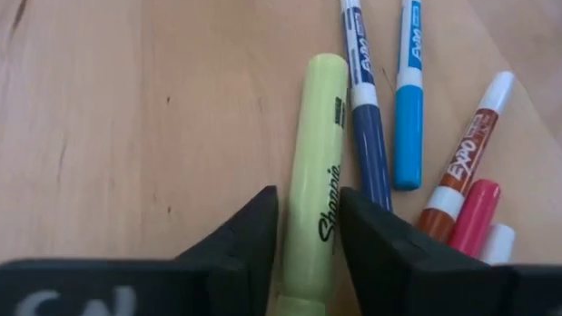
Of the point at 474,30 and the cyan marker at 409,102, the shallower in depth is the cyan marker at 409,102.
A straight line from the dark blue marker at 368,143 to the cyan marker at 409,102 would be 30 mm long.
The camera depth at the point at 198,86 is 121 mm.
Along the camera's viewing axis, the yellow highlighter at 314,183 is 95 mm out.
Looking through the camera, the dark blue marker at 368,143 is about 107 mm away.
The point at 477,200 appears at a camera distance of 106 mm.
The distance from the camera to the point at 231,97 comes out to 122 mm.
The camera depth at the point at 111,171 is 102 mm.
